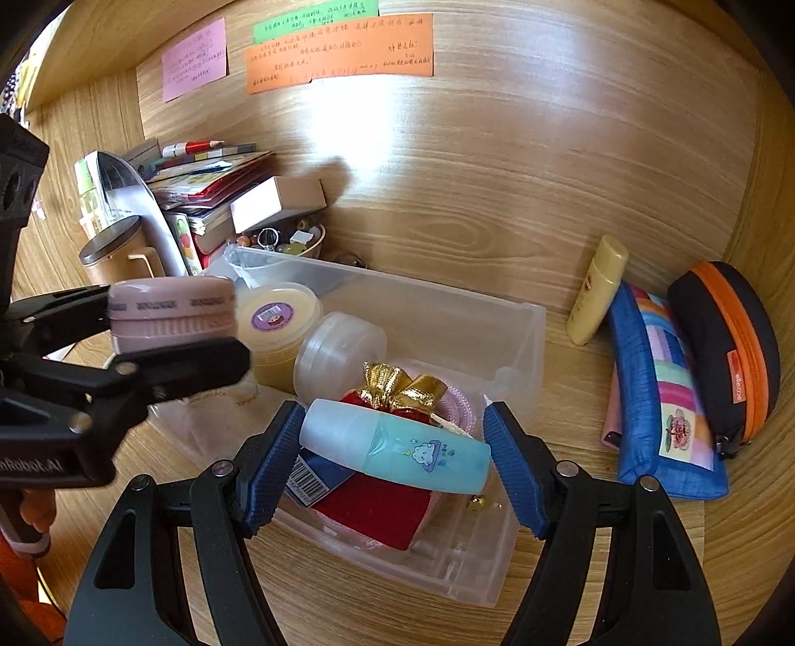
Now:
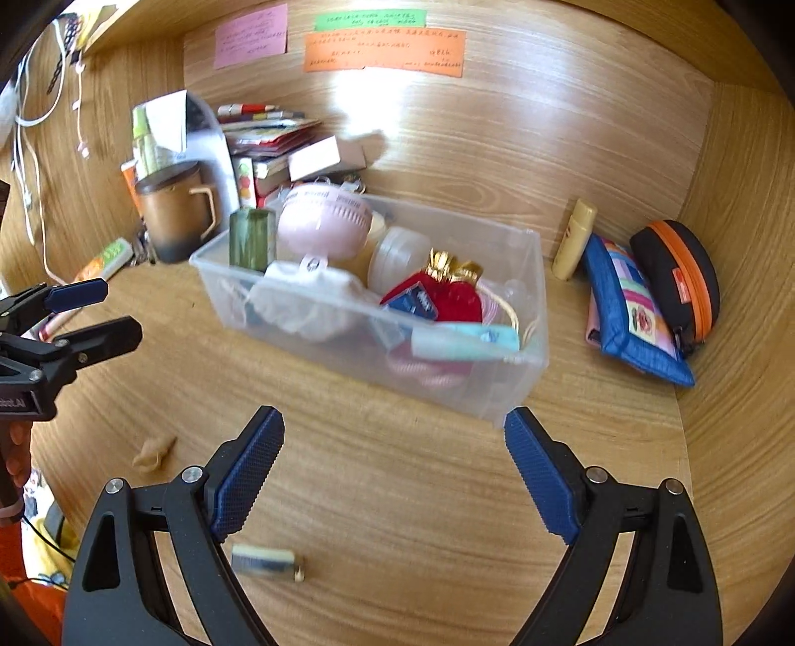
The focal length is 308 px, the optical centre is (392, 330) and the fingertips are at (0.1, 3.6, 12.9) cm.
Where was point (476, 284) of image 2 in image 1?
[432, 409]
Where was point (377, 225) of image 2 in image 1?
[305, 317]
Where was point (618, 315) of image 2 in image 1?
[647, 430]
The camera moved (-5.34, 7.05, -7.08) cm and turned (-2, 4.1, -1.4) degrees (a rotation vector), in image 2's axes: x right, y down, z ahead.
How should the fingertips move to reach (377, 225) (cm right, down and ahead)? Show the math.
Match in image 1: (305, 317)
Lens distortion: small
Corrected for the turn = (305, 317) rotated by (2, -4.1, 1.4) degrees = (281, 303)
Shift in x = 281 - 377 = -96 px
Pixels from centre = 281 - 392 = -111 px
Depth = (focal length * move right - pixels from centre * move ahead) / shift = (308 * (-5.34) - (-111) * (-7.08)) / (-96) = (-1644.72 - 785.88) / (-96) = -2430.6 / (-96) = 25.3 cm
Right of the camera: about -1.3 cm
Down from the camera: about -9.0 cm
Offset = (right, down, depth) - fingertips = (-1.3, -9.0, 25.3) - (0.1, 3.6, 12.9) = (-1.4, -12.6, 12.4) cm
Is that point where the fingertips would close? no
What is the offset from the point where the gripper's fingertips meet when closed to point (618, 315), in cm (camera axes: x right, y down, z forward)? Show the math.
Match in image 1: (647, 430)
Lens distortion: too large to triangulate
Depth by eye: about 21.2 cm
Right of the camera: about 19.4 cm
Down from the camera: about -1.3 cm
Offset = (right, down, depth) - fingertips = (19.4, -1.3, 21.2) - (0.1, 3.6, 12.9) = (19.3, -4.9, 8.3) cm
Is that point where the fingertips would close? no
